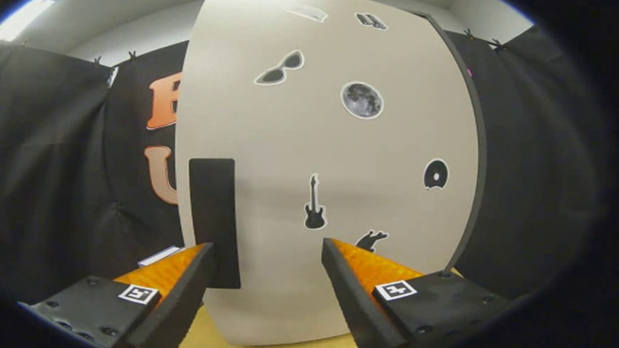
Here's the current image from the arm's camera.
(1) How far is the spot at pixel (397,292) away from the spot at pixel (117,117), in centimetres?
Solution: 143.2 cm
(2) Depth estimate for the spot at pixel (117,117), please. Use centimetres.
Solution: 91.1 cm
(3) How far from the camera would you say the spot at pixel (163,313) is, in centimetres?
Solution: 5.7 cm
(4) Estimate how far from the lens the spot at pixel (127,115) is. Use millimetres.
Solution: 903 mm
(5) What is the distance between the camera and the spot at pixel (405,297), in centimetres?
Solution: 7.4 cm
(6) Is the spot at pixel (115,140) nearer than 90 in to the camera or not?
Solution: yes
